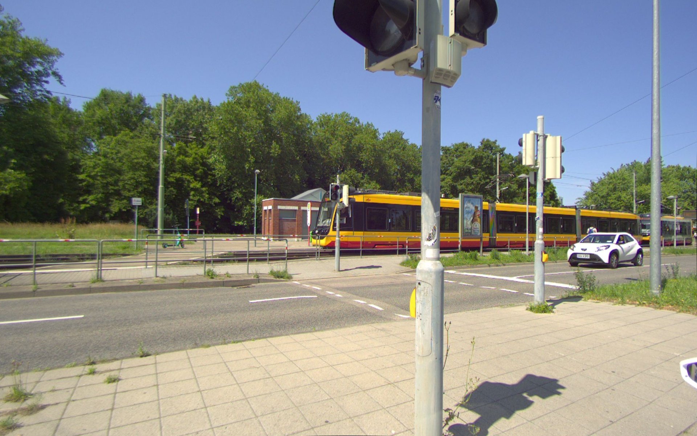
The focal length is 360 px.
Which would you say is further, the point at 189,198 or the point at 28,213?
the point at 189,198

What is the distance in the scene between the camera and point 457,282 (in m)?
9.98

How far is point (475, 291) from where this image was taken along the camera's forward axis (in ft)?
27.7

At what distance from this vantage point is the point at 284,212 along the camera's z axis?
1157 inches

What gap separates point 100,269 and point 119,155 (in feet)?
168

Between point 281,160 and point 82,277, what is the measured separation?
151 ft

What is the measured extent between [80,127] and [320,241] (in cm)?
5770

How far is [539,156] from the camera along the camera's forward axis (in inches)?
251

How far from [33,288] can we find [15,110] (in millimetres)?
47069

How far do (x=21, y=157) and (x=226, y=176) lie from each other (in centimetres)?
2079

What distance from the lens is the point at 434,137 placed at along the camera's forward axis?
6.87 ft

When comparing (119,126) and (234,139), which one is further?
(119,126)

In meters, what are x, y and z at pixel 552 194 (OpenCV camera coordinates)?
(40.05, -4.98, 71.15)

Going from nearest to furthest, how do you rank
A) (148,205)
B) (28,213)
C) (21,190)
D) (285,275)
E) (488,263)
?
(285,275), (488,263), (21,190), (28,213), (148,205)

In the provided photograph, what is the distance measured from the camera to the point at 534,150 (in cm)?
638

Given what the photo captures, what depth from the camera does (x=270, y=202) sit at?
1131 inches

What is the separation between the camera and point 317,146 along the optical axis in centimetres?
6328

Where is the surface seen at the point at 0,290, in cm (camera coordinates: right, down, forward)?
(-756, 145, 770)

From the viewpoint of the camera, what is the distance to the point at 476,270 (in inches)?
513

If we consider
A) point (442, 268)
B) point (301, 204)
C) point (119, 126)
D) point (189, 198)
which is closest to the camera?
point (442, 268)

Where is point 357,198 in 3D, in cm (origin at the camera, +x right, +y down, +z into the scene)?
(33, -118, 1989)

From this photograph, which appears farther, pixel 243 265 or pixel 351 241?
pixel 351 241

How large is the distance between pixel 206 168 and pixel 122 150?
9.73 meters
